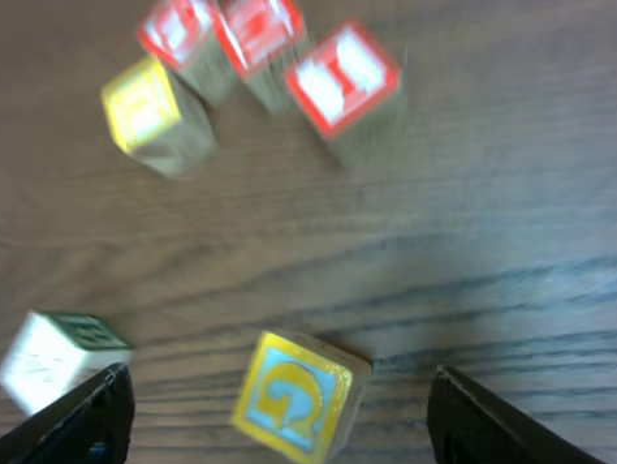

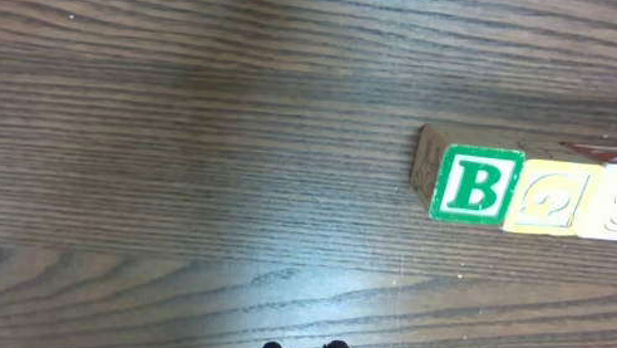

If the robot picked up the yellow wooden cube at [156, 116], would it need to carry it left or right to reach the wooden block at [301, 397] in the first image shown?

Right

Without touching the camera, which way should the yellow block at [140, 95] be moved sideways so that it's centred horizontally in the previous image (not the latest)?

Right

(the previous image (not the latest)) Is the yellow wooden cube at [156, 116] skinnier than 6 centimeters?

Yes

